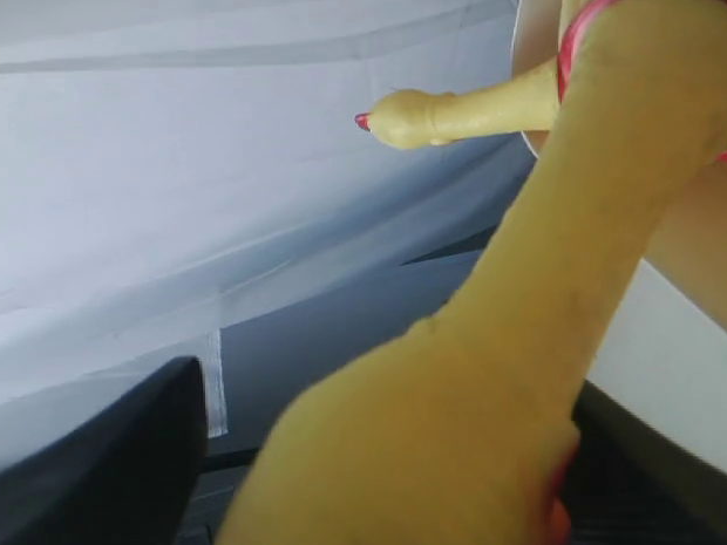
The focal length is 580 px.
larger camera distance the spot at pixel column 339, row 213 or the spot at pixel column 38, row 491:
spot at pixel column 339, row 213
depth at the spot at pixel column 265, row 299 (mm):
726
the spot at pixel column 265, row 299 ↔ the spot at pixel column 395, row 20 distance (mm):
389
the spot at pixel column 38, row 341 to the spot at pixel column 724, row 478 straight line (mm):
627
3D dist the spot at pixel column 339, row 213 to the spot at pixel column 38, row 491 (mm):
547
